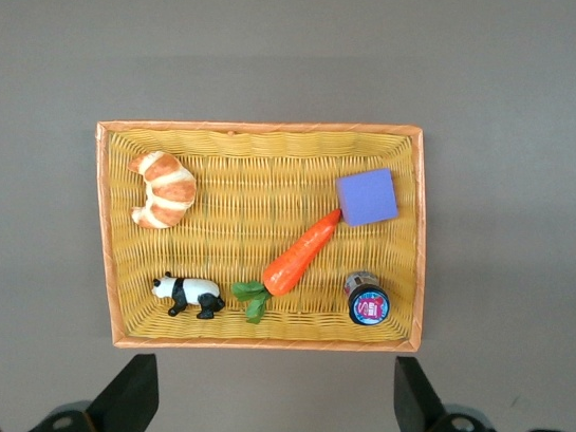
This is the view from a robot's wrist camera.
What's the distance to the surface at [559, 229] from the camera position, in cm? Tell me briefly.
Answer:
The camera is 55.8 cm from the surface at [559, 229].
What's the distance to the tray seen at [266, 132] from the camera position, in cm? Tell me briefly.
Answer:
The camera is 50.0 cm from the tray seen at [266, 132].
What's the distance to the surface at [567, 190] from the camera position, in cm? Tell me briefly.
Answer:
The camera is 55.3 cm from the surface at [567, 190].
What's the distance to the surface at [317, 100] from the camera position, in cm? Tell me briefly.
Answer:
The camera is 55.1 cm from the surface at [317, 100].
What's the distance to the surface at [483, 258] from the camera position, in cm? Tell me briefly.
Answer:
The camera is 56.5 cm from the surface at [483, 258].
